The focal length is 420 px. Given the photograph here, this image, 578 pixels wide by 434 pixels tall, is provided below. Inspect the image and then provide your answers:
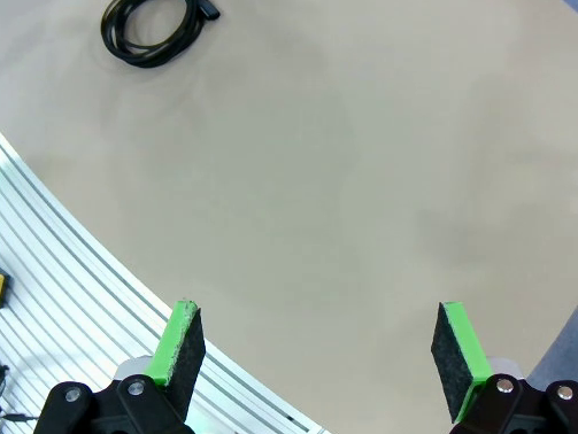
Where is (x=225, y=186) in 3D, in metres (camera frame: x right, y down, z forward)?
(-0.067, -0.032, 0.439)

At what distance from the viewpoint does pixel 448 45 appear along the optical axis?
16.48 inches

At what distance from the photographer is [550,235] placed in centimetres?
39.9

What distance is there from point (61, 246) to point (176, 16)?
40.6 centimetres

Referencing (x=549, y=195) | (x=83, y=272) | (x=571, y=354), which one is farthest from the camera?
(x=571, y=354)

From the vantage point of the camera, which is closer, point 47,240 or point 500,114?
point 500,114

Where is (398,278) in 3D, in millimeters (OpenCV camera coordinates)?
(112, 63, 416)

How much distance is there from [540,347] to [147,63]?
552 millimetres

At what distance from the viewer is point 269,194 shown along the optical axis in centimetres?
43.3

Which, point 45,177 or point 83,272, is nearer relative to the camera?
point 45,177

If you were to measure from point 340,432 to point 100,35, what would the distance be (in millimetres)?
559

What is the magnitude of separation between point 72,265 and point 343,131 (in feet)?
1.558

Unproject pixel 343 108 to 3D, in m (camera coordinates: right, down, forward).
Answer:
(0.057, -0.114, 0.429)

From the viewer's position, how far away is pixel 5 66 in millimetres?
484

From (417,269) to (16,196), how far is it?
65.7 centimetres

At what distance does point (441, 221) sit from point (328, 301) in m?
0.144

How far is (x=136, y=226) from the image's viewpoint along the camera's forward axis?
1.469ft

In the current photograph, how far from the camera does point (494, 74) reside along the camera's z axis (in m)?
0.412

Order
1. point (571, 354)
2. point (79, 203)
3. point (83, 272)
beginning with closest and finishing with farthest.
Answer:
point (79, 203) → point (83, 272) → point (571, 354)

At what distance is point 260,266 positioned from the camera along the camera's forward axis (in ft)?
1.416

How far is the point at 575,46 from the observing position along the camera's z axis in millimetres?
401

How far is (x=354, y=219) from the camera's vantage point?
42.3 cm

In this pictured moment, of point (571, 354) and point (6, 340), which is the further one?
point (571, 354)
